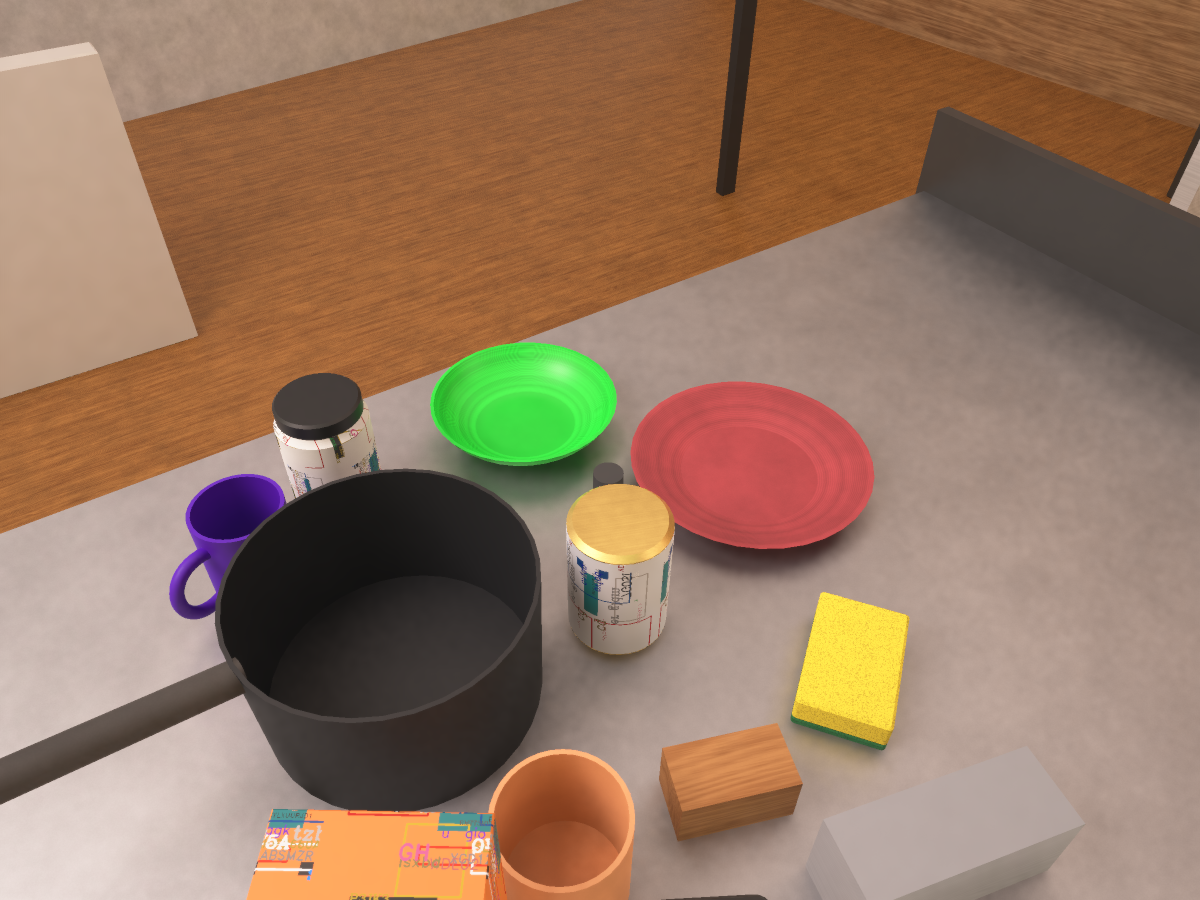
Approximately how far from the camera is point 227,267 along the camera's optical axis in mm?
2541

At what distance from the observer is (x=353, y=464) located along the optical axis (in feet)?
2.33

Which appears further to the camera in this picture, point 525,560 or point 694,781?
point 525,560

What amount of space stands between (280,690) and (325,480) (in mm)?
158

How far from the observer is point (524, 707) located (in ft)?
1.97

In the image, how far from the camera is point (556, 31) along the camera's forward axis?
3930mm

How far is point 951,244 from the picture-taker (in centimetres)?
110.5

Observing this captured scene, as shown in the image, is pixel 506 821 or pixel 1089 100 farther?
pixel 1089 100

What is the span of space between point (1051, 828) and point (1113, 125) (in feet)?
11.38

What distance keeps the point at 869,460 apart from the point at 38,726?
0.66 m

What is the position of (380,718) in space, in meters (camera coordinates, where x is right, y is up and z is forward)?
(-0.121, -0.148, 0.506)

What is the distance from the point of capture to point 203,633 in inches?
26.92

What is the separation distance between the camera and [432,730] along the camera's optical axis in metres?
0.53

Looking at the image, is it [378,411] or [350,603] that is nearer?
[350,603]

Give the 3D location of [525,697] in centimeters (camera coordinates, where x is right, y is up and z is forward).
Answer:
(-4.8, -16.0, 59.6)

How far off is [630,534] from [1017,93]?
3564mm

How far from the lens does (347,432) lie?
0.69m
